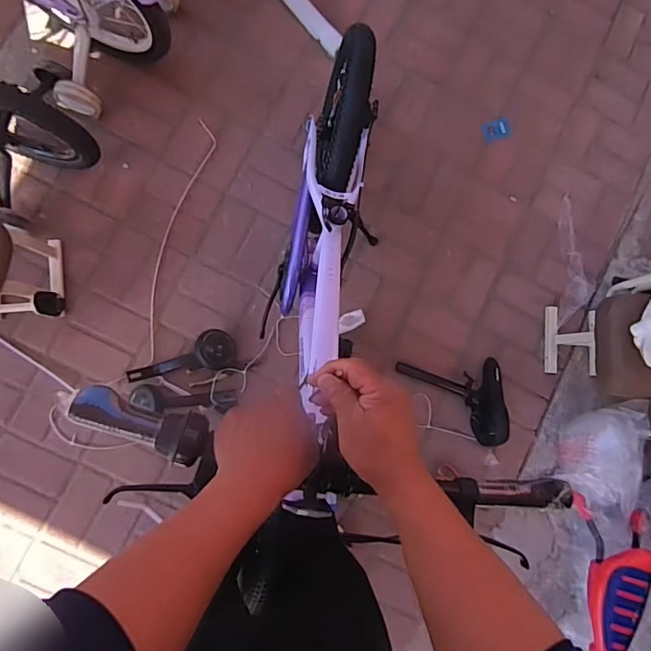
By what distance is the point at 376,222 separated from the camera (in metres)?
1.35

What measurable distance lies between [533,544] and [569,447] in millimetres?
282

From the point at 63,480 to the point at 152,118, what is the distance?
0.98 meters

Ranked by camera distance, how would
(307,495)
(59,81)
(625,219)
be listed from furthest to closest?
(625,219) > (59,81) > (307,495)

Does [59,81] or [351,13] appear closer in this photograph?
[59,81]

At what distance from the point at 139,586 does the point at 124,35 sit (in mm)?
1302

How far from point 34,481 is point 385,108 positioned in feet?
4.55

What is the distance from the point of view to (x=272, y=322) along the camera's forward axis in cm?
132.4

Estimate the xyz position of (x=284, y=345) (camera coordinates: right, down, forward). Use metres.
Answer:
(-0.113, 0.055, 1.318)

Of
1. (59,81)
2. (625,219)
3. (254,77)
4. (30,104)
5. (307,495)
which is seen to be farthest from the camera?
(625,219)

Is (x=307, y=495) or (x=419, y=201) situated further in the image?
(x=419, y=201)

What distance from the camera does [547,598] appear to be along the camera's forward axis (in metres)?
1.33

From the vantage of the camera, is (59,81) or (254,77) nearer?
(59,81)

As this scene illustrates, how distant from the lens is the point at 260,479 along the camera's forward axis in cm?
43.8

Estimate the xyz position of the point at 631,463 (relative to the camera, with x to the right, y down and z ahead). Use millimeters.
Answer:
(783, 352, 1199)

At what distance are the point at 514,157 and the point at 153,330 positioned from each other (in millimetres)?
1164

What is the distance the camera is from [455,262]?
1376 millimetres

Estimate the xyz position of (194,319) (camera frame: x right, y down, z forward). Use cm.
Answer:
(-35.2, -1.7, 129.9)

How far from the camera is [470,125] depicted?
4.601 feet

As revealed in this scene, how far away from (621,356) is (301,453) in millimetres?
958

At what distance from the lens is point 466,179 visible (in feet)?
4.57

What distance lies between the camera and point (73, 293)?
1.28 metres

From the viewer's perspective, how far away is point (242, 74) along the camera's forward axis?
4.327 feet
